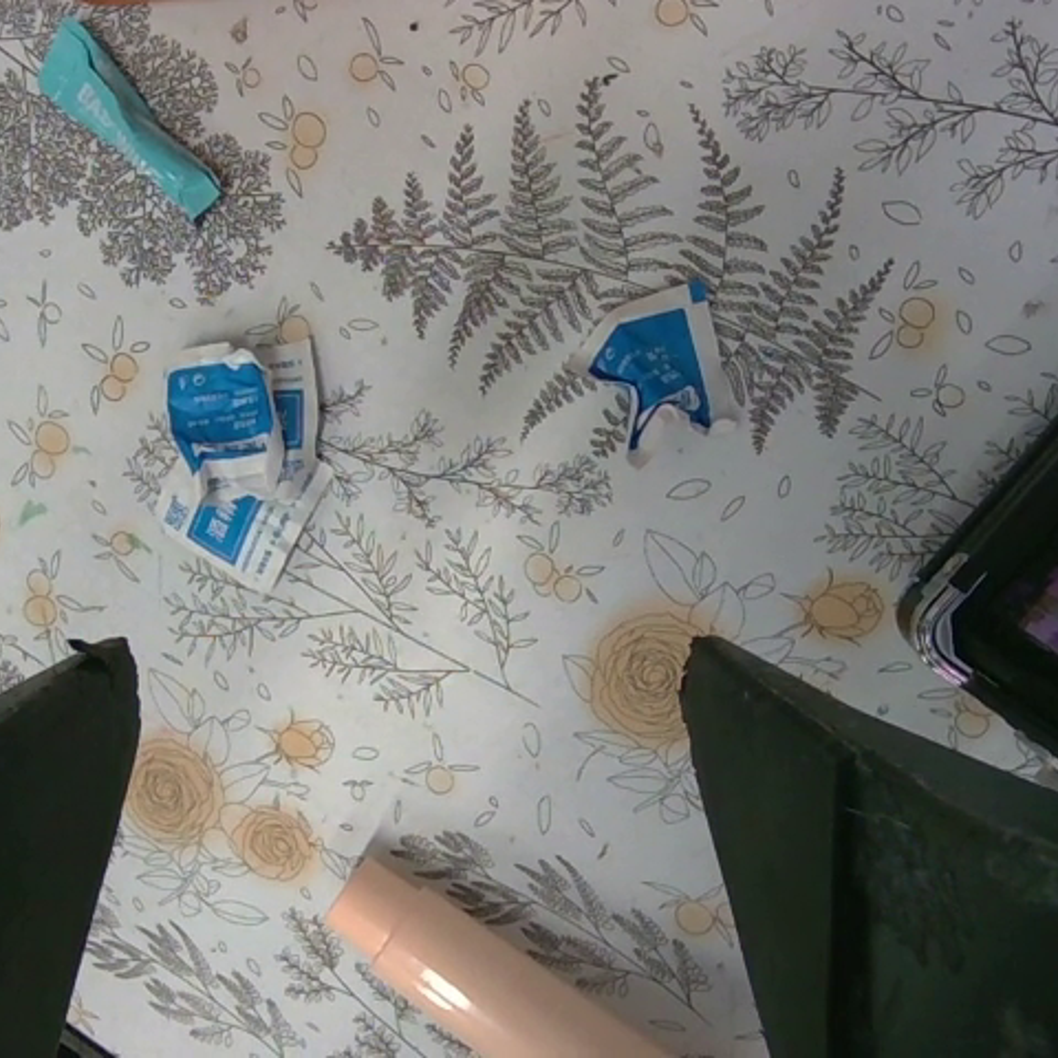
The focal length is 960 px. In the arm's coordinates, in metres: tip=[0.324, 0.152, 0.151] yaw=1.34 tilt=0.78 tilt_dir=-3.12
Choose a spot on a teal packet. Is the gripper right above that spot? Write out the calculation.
Teal packet: at (84, 82)
Where the gripper would land: (530, 540)
Error right in the picture ≈ -0.140 m
Error up in the picture ≈ 0.141 m
Picture right, in the arm's axes = (cos(yaw), sin(yaw)) = (cos(1.34), sin(1.34)) = (0.229, 0.973)
Picture up, in the arm's axes = (-sin(yaw), cos(yaw)) = (-0.973, 0.229)
Move = error right × picture right + error up × picture up = -0.140 × (0.229, 0.973) + 0.141 × (-0.973, 0.229) = (-0.169, -0.104) m
New position = tip + move = (0.324, 0.152) + (-0.169, -0.104) = (0.155, 0.048) m
Length of the move = √((-0.169)² + (-0.104)²) = 0.198 m
Lined up (within 0.02 m)? 0.198 ≥ 0.02, so no
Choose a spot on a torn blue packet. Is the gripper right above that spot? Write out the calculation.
Torn blue packet: at (649, 351)
Where the gripper would land: (530, 540)
Error right in the picture ≈ 0.033 m
Error up in the picture ≈ 0.055 m
Picture right, in the arm's axes = (cos(yaw), sin(yaw)) = (cos(1.34), sin(1.34)) = (0.229, 0.973)
Picture up, in the arm's axes = (-sin(yaw), cos(yaw)) = (-0.973, 0.229)
Move = error right × picture right + error up × picture up = 0.033 × (0.229, 0.973) + 0.055 × (-0.973, 0.229) = (-0.046, 0.045) m
New position = tip + move = (0.324, 0.152) + (-0.046, 0.045) = (0.278, 0.197) m
Length of the move = √((-0.046)² + 0.045²) = 0.064 m
Lined up (within 0.02 m)? 0.064 ≥ 0.02, so no
